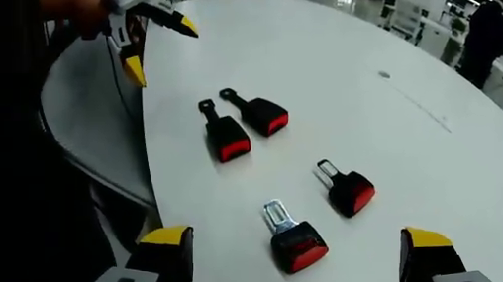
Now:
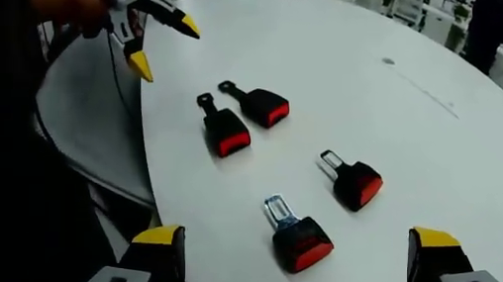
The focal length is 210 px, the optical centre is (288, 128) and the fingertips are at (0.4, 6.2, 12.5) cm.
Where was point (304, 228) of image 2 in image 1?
[301, 231]
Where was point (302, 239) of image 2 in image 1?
[299, 243]
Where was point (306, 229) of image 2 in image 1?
[303, 232]
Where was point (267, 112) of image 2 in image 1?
[268, 121]
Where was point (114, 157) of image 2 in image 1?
[113, 155]
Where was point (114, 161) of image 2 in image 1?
[114, 159]
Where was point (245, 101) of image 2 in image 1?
[245, 109]
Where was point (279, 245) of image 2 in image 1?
[277, 248]
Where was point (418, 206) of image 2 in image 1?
[409, 213]
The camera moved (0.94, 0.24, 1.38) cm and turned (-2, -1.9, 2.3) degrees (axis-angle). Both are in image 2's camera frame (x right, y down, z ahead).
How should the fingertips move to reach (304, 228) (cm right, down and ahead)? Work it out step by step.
In image 1: (301, 231)
Lens distortion: small
With the camera's turn undone = (301, 231) rotated by (2, 1.9, -2.3) degrees = (312, 222)
Shift in x = 312 − 304 = 8 px, too small to triangulate
Estimated depth ≈ 19.3 cm
Right of the camera ≈ 1.6 cm
Down from the camera ≈ 10.0 cm
From the fingertips = (right, down, depth) − fingertips = (1.6, 10.0, 19.3) − (0.4, 6.2, 12.5) = (1.2, 3.8, 6.8) cm
Would closing now pinch that exact spot? no
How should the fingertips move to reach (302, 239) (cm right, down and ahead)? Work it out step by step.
In image 1: (299, 243)
Lens distortion: too large to triangulate
Estimated depth ≈ 18.3 cm
Right of the camera ≈ 1.4 cm
Down from the camera ≈ 10.8 cm
From the fingertips = (right, down, depth) − fingertips = (1.4, 10.8, 18.3) − (0.4, 6.2, 12.5) = (1.0, 4.6, 5.8) cm
Would closing now pinch that exact spot? no
